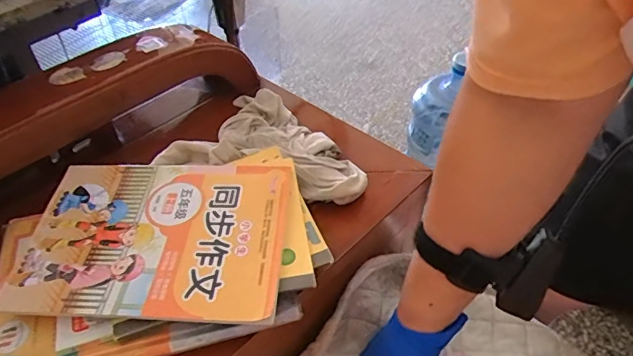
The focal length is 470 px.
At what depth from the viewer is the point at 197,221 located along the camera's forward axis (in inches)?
16.80

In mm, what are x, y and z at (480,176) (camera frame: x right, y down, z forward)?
(110, -2, 326)

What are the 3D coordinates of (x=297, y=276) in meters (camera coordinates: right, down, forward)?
(-0.016, 0.082, 0.395)

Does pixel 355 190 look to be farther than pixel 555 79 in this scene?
Yes

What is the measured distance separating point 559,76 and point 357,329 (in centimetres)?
33.8

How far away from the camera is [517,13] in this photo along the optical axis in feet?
0.82

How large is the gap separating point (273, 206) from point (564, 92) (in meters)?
0.25

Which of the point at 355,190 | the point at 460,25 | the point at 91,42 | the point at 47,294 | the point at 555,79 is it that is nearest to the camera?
the point at 555,79

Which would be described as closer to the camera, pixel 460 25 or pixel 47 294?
pixel 47 294

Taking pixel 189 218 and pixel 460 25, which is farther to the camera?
pixel 460 25

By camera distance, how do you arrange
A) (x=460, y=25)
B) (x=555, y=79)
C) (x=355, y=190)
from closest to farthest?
(x=555, y=79) < (x=355, y=190) < (x=460, y=25)

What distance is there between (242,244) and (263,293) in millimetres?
54

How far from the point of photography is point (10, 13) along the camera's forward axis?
0.47 m

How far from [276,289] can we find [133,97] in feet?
0.90

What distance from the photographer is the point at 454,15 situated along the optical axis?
1834mm

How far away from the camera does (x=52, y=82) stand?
0.48 meters

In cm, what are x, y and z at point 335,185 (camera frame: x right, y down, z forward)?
(1.8, 0.7, 47.7)

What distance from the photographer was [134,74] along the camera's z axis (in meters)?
0.50

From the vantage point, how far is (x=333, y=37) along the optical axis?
69.93 inches

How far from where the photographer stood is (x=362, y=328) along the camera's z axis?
0.51m

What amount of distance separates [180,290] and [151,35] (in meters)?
0.32

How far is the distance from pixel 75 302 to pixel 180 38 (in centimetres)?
31.8

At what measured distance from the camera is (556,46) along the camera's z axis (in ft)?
0.84
